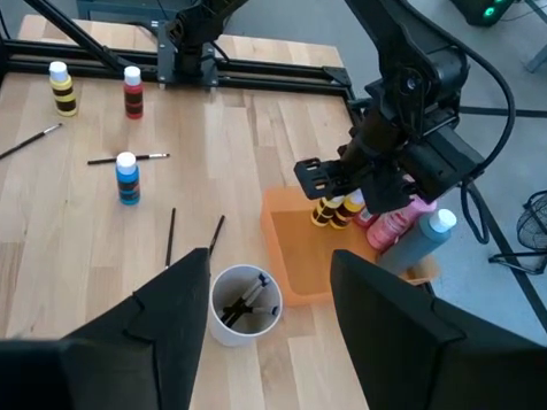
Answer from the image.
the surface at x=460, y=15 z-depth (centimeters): 334
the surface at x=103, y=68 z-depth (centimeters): 72
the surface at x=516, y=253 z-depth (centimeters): 181
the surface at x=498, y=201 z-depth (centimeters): 217
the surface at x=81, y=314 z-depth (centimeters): 49
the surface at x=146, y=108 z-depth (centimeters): 71
